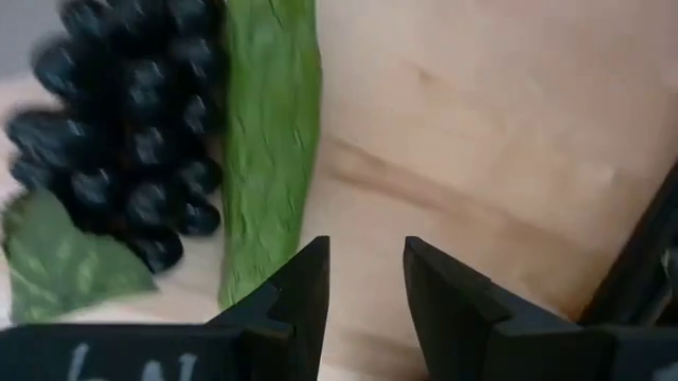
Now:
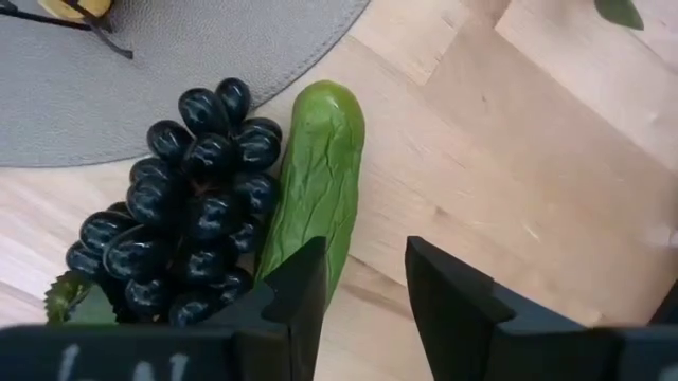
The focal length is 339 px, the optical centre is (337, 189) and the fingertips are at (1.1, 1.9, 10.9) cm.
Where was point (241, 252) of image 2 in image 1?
[198, 135]
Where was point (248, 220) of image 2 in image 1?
[195, 92]
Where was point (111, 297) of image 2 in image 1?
[66, 203]
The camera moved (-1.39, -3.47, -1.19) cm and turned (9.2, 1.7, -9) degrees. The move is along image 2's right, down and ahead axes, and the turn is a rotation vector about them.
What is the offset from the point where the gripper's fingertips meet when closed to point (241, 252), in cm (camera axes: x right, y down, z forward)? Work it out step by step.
Match in image 1: (198, 135)
Lens distortion: small
With the camera's turn undone = (198, 135) rotated by (-9.2, -1.7, 9) degrees = (195, 168)
Disparity in y = 168 - 252 = -84 px
Pixels from centre = 168 - 189 = -21 px
Depth = (focal length * move down - pixels from centre * move ahead) / disparity = (339 * (-3.47) - (-21) * (-1.19)) / (-84) = (-1176.33 - 24.99) / (-84) = -1201.32 / (-84) = 14.3 cm
Right of the camera = (x - centre x) * depth / focal length = (241 - 337) * 14.3 / 339 = -4.0 cm
Down from the camera = (y - centre y) * depth / focal length = (252 - 189) * 14.3 / 339 = 2.7 cm
Offset = (right, down, depth) - fingertips = (-4.0, 2.7, 14.3) - (1.1, 1.9, 10.9) = (-5.1, 0.8, 3.4) cm
Between the fingers? no
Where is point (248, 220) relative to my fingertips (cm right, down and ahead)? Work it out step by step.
Match in image 1: (195, 92)
Lens distortion: small
With the camera's turn undone = (195, 92) rotated by (-9.2, -1.7, 9) degrees = (201, 127)
Disparity in y = 127 - 220 = -93 px
Pixels from centre = 127 - 189 = -62 px
Depth = (focal length * move down - pixels from centre * move ahead) / disparity = (339 * (-3.47) - (-62) * (-1.19)) / (-93) = (-1176.33 - 73.78) / (-93) = -1250.11 / (-93) = 13.4 cm
Right of the camera = (x - centre x) * depth / focal length = (248 - 337) * 13.4 / 339 = -3.5 cm
Down from the camera = (y - centre y) * depth / focal length = (220 - 189) * 13.4 / 339 = 1.2 cm
Offset = (right, down, depth) - fingertips = (-3.5, 1.2, 13.4) - (1.1, 1.9, 10.9) = (-4.6, -0.7, 2.5) cm
Between the fingers? no
